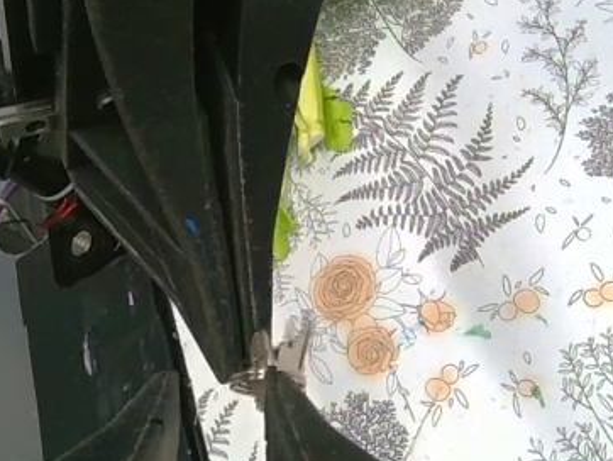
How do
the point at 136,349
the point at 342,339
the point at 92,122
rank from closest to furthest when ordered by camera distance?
1. the point at 92,122
2. the point at 342,339
3. the point at 136,349

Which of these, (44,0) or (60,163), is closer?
(44,0)

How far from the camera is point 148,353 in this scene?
1.420 ft

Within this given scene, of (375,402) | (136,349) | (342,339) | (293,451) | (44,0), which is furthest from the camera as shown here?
(136,349)

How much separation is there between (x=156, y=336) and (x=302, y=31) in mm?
324

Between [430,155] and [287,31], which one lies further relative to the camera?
[430,155]

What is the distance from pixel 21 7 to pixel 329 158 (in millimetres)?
283

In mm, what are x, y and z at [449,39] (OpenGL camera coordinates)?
(83, 112, -420)

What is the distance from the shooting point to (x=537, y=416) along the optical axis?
31.4 centimetres

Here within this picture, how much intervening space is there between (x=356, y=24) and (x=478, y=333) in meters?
0.226

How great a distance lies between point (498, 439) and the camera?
31.7 centimetres

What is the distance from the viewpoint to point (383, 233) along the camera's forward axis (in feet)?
1.274

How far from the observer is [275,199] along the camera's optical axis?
6.51 inches

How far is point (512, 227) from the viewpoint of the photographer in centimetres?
35.7

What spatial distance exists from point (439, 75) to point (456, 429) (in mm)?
207

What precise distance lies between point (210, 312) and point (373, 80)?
0.298 metres

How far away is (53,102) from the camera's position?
7.02 inches

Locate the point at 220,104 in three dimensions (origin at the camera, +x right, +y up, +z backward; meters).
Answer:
(-0.020, 0.028, -0.153)

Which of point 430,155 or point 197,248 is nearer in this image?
point 197,248

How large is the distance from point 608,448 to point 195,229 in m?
0.231

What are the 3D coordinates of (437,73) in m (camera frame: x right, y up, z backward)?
(0.076, 0.091, -0.415)

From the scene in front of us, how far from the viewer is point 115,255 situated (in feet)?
1.583

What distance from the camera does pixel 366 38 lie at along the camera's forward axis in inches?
17.74
